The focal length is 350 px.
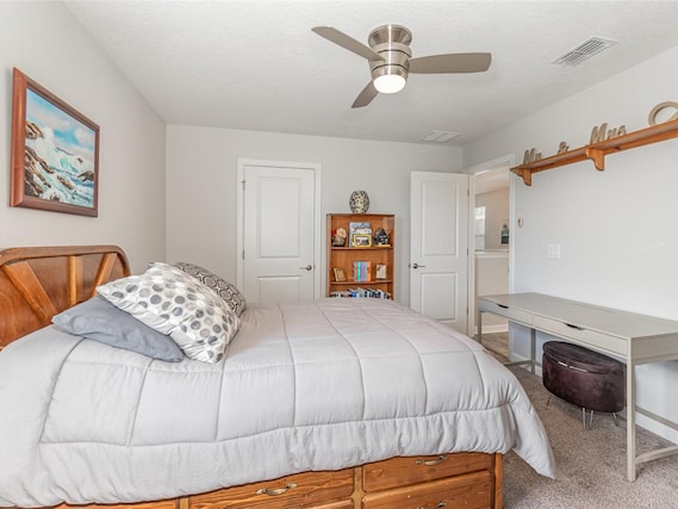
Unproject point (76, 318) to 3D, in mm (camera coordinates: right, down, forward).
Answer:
(-959, 236, 1337)

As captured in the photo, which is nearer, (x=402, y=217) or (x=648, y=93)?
(x=648, y=93)

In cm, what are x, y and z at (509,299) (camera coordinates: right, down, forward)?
(148, 39, 301)

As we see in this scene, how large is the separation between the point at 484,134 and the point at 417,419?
357cm

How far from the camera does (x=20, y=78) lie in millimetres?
1538

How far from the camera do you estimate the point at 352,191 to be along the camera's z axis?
4298 millimetres

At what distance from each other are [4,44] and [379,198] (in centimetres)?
344

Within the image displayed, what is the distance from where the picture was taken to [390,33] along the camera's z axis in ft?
5.86

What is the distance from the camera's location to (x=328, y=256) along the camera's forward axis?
4.08 meters

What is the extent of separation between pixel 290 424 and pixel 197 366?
0.41m

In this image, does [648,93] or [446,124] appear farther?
[446,124]

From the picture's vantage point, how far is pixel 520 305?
2.76 m

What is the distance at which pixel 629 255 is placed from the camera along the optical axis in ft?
7.94

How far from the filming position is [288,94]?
2972mm

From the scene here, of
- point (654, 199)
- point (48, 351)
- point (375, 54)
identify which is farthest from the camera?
point (654, 199)

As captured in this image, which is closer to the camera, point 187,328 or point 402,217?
point 187,328

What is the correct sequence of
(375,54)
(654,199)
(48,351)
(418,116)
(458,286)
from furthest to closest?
(458,286)
(418,116)
(654,199)
(375,54)
(48,351)

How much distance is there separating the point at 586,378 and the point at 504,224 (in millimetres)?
5001

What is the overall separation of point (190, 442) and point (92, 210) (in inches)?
63.9

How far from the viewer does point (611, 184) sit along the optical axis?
8.39 ft

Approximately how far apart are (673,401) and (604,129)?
73.7 inches

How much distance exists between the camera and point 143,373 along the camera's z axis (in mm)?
1283

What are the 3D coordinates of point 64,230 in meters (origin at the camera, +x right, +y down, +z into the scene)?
(-1.45, -0.13, 1.93)
